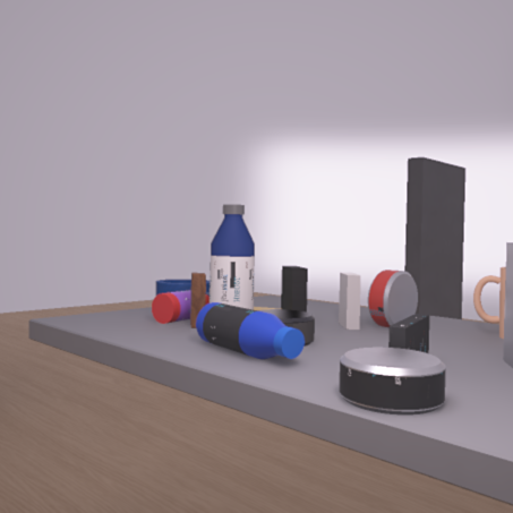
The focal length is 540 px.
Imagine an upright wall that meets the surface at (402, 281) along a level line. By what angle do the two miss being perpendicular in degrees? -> About 89 deg.
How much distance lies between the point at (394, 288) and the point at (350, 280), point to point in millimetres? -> About 64 millimeters.
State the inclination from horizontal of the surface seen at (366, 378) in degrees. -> About 90 deg.
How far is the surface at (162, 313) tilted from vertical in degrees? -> About 0 deg.
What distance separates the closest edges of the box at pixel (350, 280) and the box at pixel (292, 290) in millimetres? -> About 57 millimeters.
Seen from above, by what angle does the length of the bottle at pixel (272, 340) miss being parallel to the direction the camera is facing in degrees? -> About 37 deg.
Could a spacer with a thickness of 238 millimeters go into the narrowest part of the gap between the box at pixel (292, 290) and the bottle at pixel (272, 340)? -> No.
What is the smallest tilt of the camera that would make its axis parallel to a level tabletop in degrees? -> About 2 deg.
